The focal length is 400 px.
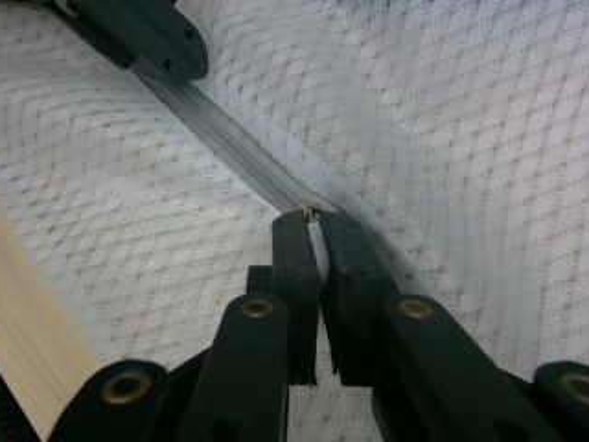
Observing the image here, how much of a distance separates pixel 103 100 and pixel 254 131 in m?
0.055

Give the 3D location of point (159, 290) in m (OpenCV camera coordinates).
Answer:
(-0.044, 0.022, 0.127)

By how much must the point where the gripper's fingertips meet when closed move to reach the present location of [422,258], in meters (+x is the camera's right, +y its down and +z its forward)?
(0.033, 0.005, 0.006)

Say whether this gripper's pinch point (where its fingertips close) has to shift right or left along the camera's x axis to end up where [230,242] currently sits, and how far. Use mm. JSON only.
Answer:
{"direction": "left", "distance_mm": 23}

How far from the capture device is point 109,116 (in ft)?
0.438

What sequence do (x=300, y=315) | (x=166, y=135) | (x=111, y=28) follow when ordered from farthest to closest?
(x=166, y=135) → (x=111, y=28) → (x=300, y=315)

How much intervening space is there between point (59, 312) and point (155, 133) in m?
0.069

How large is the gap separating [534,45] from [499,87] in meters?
0.016

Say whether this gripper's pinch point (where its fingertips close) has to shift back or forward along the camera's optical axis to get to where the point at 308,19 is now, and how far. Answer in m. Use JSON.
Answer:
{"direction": "forward", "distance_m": 0.020}

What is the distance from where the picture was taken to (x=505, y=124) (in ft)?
0.397

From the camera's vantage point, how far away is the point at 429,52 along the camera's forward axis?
12.4cm

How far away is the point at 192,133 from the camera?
0.442 feet

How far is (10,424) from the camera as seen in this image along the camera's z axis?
132 millimetres

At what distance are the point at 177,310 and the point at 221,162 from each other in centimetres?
4.9

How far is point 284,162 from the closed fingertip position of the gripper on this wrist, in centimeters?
2.5

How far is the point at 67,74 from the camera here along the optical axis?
0.141 meters

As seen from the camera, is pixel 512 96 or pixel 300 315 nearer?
pixel 300 315

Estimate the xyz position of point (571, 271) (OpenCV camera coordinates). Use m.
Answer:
(0.076, 0.014, 0.113)

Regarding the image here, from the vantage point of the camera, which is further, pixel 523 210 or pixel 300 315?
pixel 523 210

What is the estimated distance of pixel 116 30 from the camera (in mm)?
111

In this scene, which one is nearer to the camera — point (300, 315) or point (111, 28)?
point (300, 315)

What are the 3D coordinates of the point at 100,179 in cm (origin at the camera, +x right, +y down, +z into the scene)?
(-6.7, -1.4, 13.5)

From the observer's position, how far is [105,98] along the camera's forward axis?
0.136 meters

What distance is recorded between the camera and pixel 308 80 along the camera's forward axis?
0.127 m

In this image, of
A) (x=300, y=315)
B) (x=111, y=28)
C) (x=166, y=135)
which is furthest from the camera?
(x=166, y=135)

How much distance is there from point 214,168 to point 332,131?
39 mm

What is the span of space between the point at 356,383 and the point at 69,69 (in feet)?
0.475
